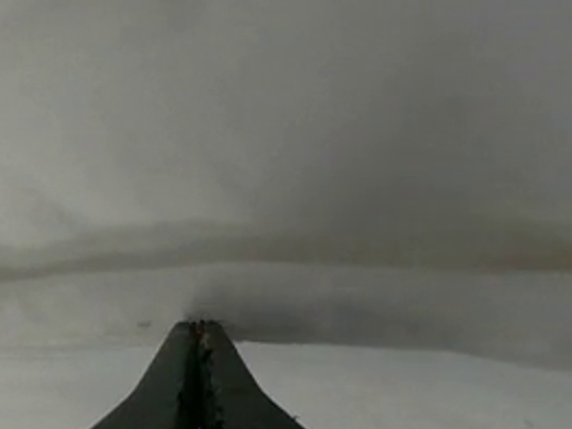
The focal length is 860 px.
viewer distance to the surface at (x=316, y=92): 14 cm.
viewer distance to the surface at (x=529, y=140): 14 cm.
viewer distance to the surface at (x=70, y=380): 21 cm.
viewer distance to the surface at (x=16, y=275): 18 cm.
viewer distance to the surface at (x=362, y=401): 18 cm.
